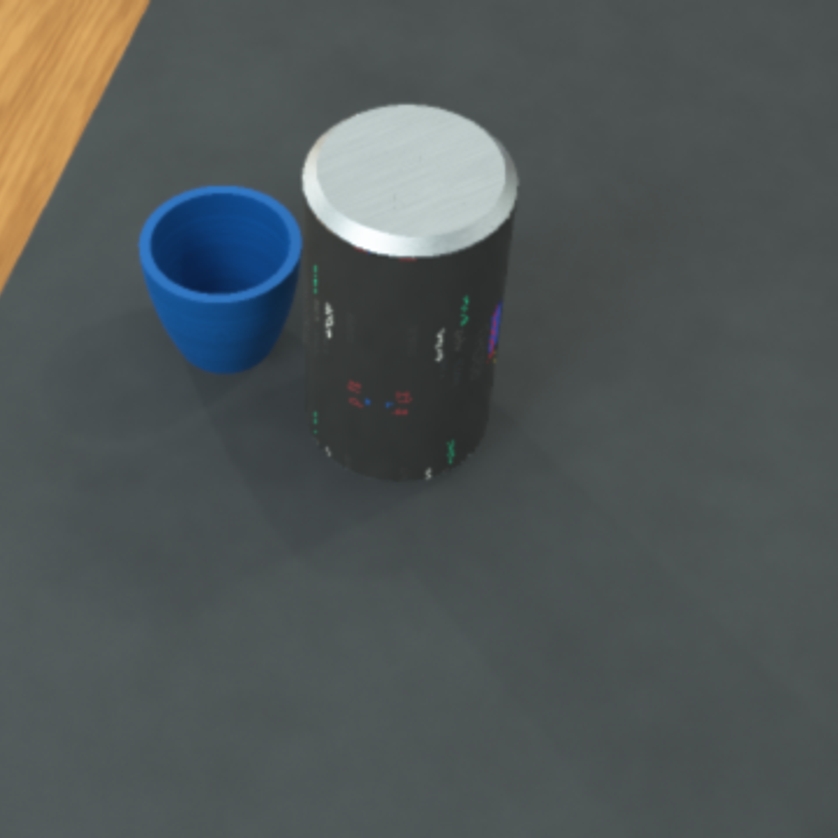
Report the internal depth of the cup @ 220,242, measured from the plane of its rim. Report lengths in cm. ~4.4cm.
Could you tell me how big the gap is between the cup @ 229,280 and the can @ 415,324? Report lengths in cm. ~1.2cm.
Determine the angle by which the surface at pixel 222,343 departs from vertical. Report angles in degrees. ~12 degrees.
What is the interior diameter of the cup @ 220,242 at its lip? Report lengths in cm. ~4.9cm.
